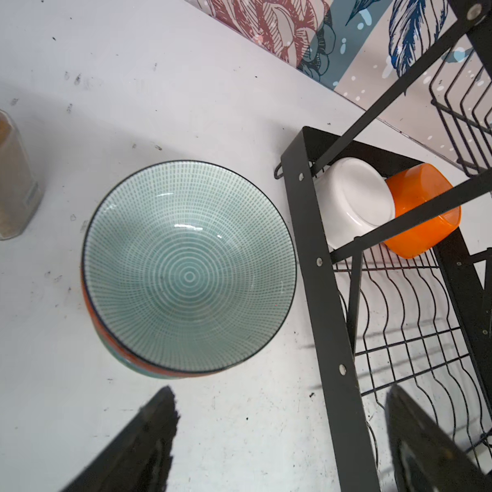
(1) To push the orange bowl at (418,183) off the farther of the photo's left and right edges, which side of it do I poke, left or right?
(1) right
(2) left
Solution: 1
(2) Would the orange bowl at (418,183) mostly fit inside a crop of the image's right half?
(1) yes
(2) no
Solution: 1
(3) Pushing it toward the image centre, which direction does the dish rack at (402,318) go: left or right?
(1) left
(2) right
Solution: 1
